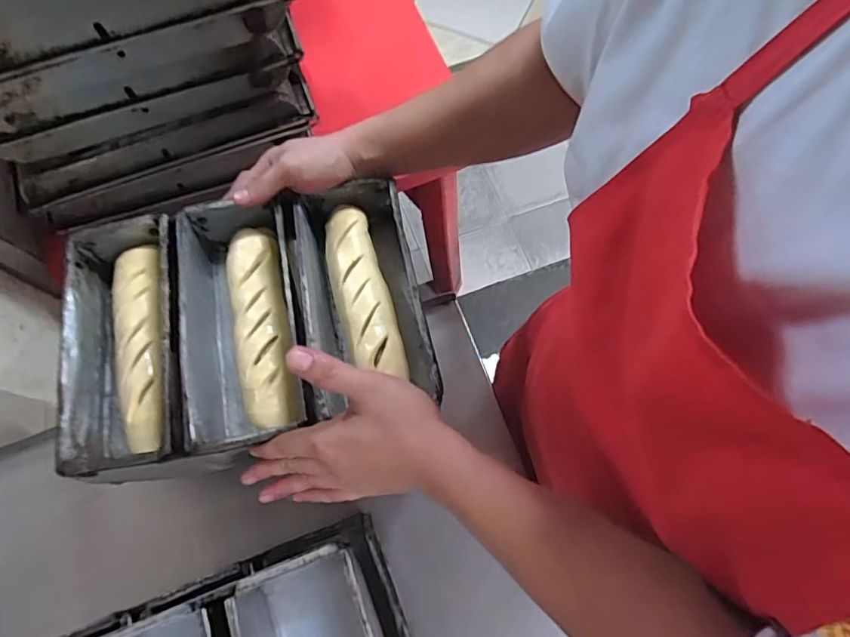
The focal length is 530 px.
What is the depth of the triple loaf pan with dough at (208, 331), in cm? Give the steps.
Edge pixels: (57, 378), (422, 305)
Actual span ≈ 35.8 cm
Span in the image = √((422 - 57)² + (378 - 305)²) = 372 px
Distance = focal length × actual span / span in the image = 530 × 35.8 / 372 = 51.0 cm
